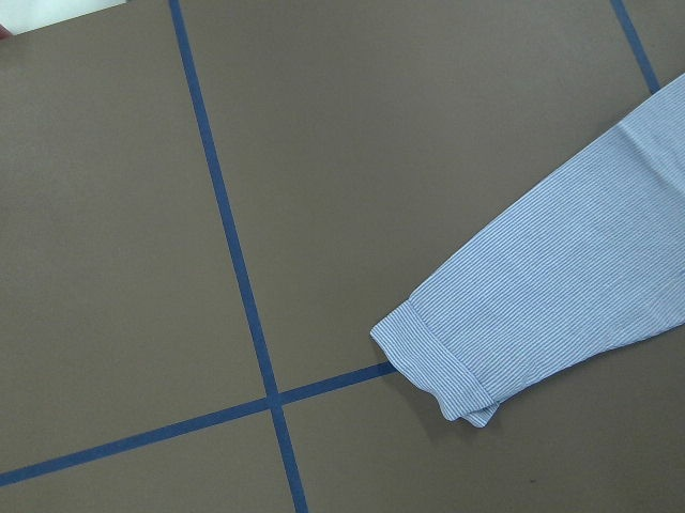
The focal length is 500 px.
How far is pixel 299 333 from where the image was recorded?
0.42 m

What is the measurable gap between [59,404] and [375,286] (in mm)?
283

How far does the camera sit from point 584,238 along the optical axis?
425mm

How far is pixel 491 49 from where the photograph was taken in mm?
457

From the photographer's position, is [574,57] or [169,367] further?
[574,57]

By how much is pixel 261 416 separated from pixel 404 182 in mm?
234

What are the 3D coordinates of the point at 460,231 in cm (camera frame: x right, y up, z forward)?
(10.2, 2.4, 43.1)

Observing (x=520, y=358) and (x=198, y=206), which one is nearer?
(x=520, y=358)

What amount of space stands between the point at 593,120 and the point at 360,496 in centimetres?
38.1

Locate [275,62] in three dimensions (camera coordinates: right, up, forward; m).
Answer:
(-0.062, 0.183, 0.461)

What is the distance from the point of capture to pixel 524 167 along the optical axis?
0.44m

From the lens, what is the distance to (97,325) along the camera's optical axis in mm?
427

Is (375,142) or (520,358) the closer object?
(520,358)

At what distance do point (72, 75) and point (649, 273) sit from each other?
0.55 m

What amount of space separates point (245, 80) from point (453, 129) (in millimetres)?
195

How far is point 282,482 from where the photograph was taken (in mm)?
402

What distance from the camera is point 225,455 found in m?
0.41

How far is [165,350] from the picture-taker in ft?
1.38

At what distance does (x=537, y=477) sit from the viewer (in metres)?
0.40

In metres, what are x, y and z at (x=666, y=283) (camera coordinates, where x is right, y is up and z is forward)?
(0.271, -0.020, 0.416)

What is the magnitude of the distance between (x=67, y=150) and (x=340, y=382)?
12.73 inches
